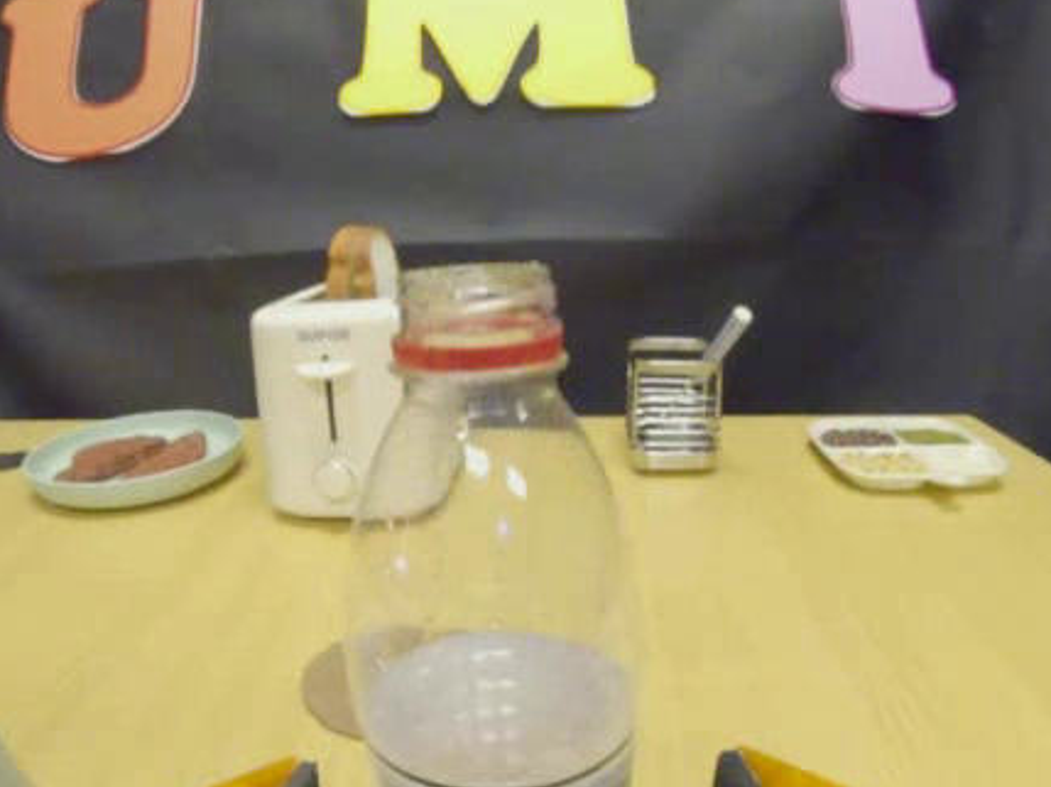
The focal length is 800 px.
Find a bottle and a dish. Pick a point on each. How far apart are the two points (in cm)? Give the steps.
Bottle: pixel (493, 685), depth ≈ 15.3 cm
Dish: pixel (885, 452), depth ≈ 59.3 cm
Offset across the image ≈ 30.7 cm
Depth offset = 59.3 - 15.3 = 44.0 cm
Total distance = √(offset across the image² + depth offset²) = √(30.7² + 44.0²) = 53.7 cm
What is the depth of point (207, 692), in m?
0.37
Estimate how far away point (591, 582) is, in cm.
15.9
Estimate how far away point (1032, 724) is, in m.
0.30
